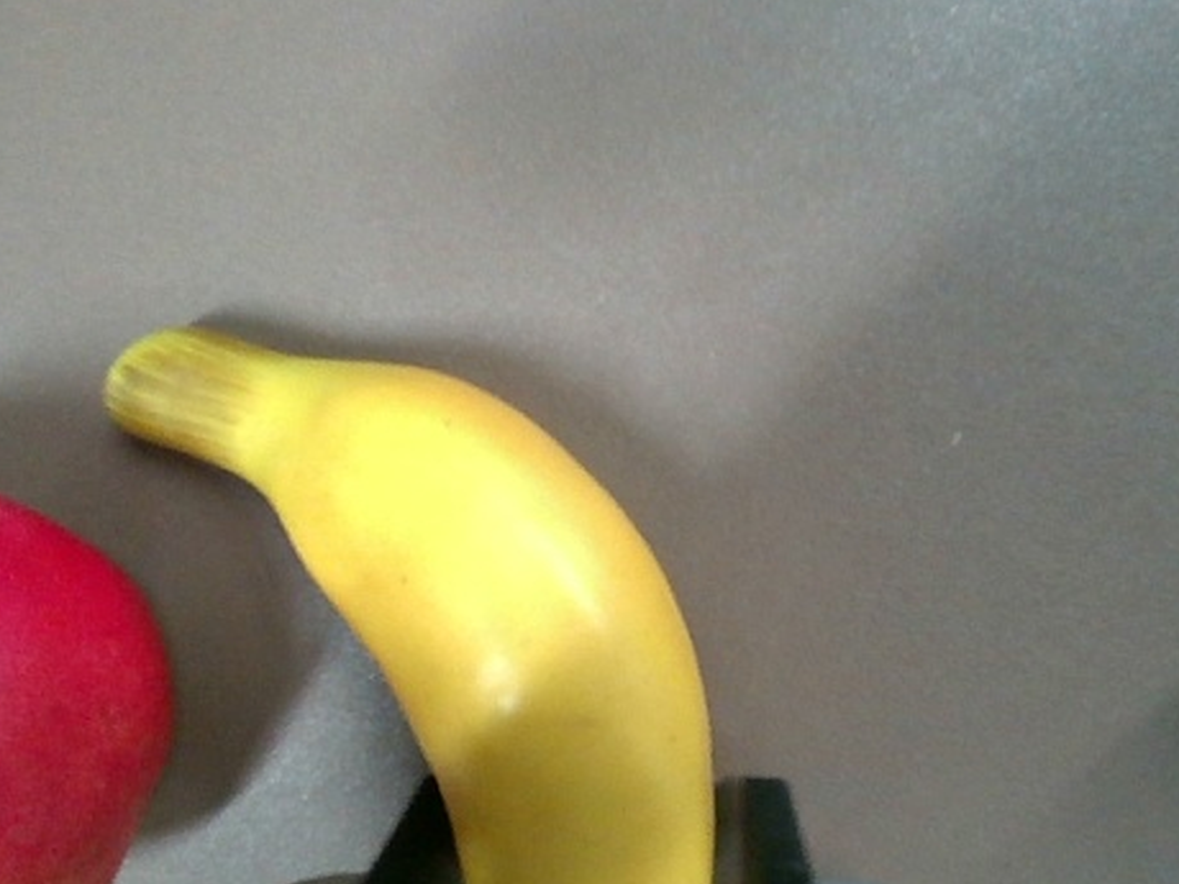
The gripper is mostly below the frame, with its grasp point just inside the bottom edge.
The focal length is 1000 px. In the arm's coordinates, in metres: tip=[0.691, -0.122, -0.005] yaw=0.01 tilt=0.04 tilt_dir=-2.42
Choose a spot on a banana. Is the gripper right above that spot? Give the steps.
Banana: at (511, 605)
Where the gripper would land: (601, 865)
Offset right in the picture ~ -0.006 m
Offset up in the picture ~ 0.052 m
Picture right, in the arm's axes = (cos(yaw), sin(yaw)) = (cos(0.01), sin(0.01)) = (1.000, 0.010)
Picture up, in the arm's axes = (-sin(yaw), cos(yaw)) = (-0.010, 1.000)
Move = offset right * picture right + offset up * picture up = -0.006 * (1.000, 0.010) + 0.052 * (-0.010, 1.000) = (-0.007, 0.052) m
New position = tip + move = (0.691, -0.122) + (-0.007, 0.052) = (0.684, -0.070) m
Length of the move = sqrt((-0.007)**2 + 0.052**2) = 0.052 m
Lined up (within 0.02 m)? 0.052 >= 0.02, so no
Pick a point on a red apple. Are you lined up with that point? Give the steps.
Red apple: at (3, 690)
Where the gripper would land: (601, 865)
Offset right in the picture ~ -0.061 m
Offset up in the picture ~ 0.047 m
Picture right, in the arm's axes = (cos(yaw), sin(yaw)) = (cos(0.01), sin(0.01)) = (1.000, 0.010)
Picture up, in the arm's axes = (-sin(yaw), cos(yaw)) = (-0.010, 1.000)
Move = offset right * picture right + offset up * picture up = -0.061 * (1.000, 0.010) + 0.047 * (-0.010, 1.000) = (-0.061, 0.046) m
New position = tip + move = (0.691, -0.122) + (-0.061, 0.046) = (0.630, -0.076) m
Length of the move = sqrt((-0.061)**2 + 0.046**2) = 0.076 m
Lined up (within 0.02 m)? 0.076 >= 0.02, so no
